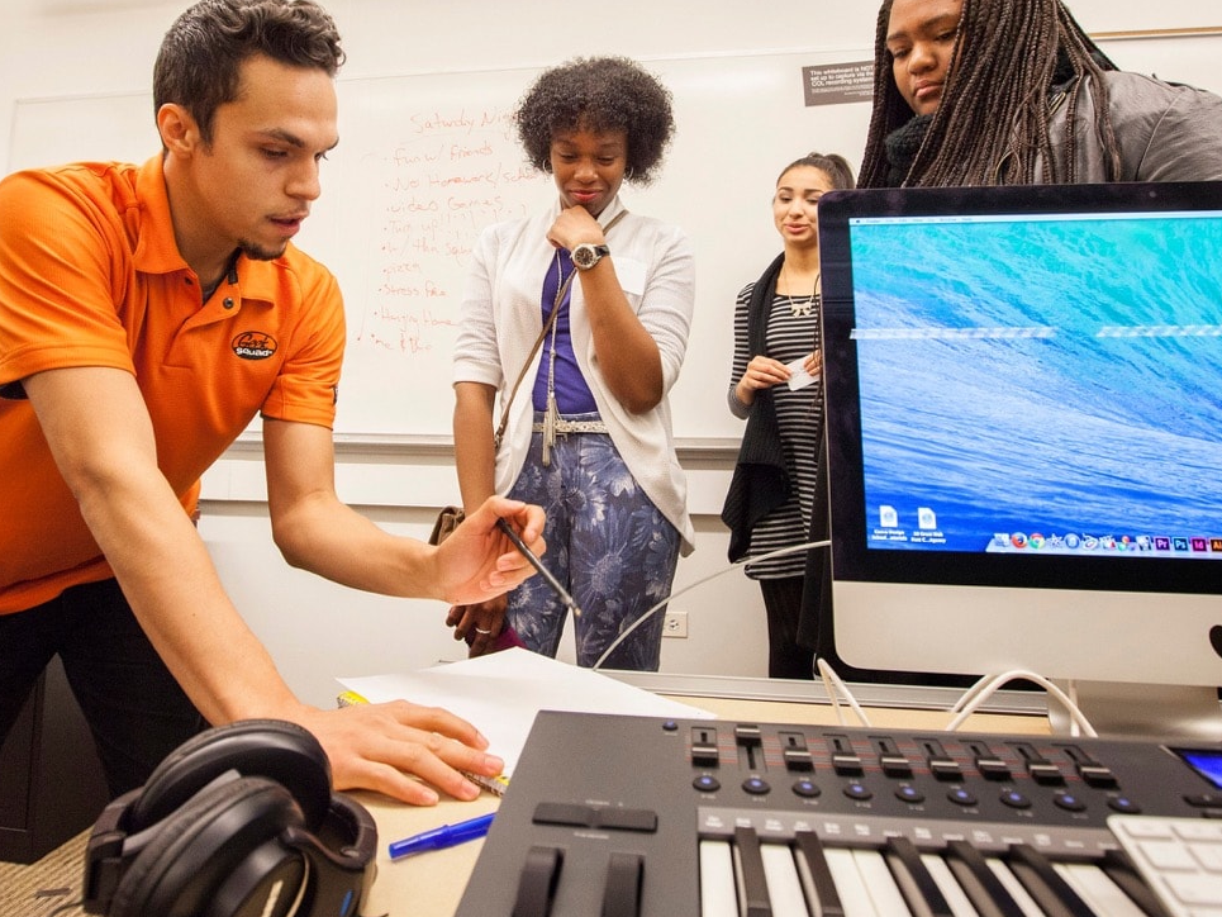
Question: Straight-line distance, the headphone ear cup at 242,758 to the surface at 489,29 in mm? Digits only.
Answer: 2534

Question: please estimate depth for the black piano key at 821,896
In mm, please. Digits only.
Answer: 399

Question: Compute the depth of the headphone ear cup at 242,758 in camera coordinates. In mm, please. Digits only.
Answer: 422

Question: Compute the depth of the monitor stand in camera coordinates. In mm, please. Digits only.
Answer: 674

